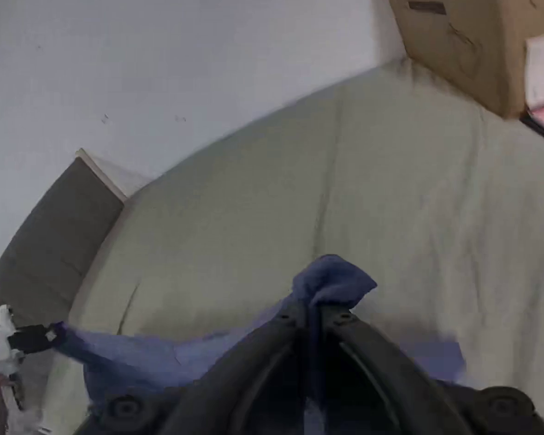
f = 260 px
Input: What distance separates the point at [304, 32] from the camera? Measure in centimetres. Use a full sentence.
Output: The point at [304, 32] is at a depth of 76.9 cm.
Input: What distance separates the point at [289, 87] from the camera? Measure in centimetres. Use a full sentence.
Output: The point at [289, 87] is at a depth of 92.1 cm.
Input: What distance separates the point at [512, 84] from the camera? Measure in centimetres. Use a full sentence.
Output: The point at [512, 84] is at a depth of 29.4 cm.
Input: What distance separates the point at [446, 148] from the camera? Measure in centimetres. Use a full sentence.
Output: The point at [446, 148] is at a depth of 38.4 cm.
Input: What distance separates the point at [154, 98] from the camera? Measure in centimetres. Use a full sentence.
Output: The point at [154, 98] is at a depth of 97.2 cm.
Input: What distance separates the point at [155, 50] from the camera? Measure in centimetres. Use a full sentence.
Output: The point at [155, 50] is at a depth of 82.8 cm.
